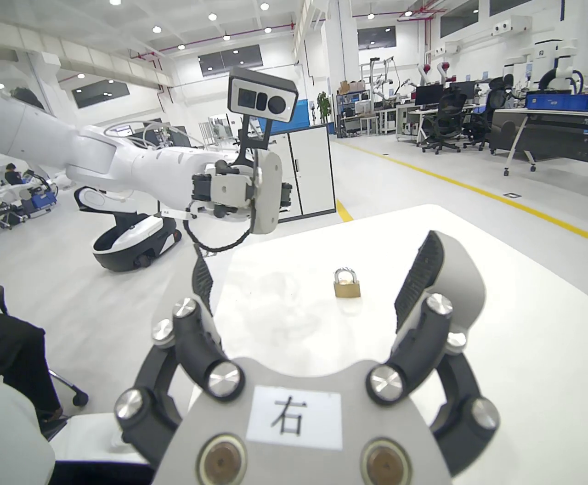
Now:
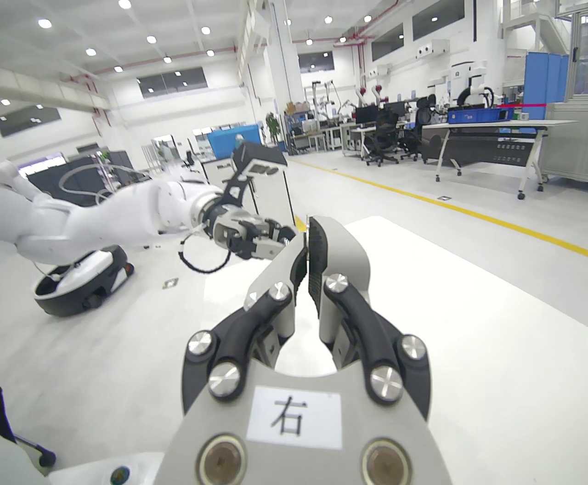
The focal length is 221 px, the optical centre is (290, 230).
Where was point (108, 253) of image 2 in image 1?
[160, 219]
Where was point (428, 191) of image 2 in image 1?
[493, 185]
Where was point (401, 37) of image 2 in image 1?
[476, 12]
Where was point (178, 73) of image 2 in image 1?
[236, 51]
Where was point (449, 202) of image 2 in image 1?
[518, 200]
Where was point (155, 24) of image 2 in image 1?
[217, 1]
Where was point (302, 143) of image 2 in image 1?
[353, 126]
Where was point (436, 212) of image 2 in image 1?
[501, 211]
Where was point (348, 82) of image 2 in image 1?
[411, 61]
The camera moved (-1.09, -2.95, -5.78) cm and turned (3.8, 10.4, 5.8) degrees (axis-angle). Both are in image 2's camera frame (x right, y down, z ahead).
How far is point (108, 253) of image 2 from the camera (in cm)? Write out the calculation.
Same point in image 1: (160, 219)
Lens distortion: too large to triangulate
Depth ≈ 204.7 cm
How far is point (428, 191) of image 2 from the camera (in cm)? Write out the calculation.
Same point in image 1: (493, 185)
Lens distortion: too large to triangulate
Depth ≈ 288.8 cm
